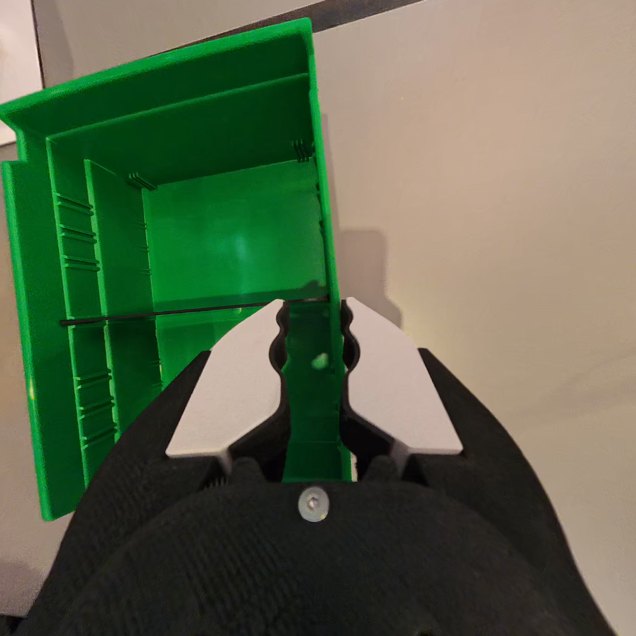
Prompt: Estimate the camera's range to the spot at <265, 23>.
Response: 0.244 m.

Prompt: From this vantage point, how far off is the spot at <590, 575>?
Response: 0.218 m.

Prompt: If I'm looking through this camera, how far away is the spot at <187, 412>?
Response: 0.072 m.

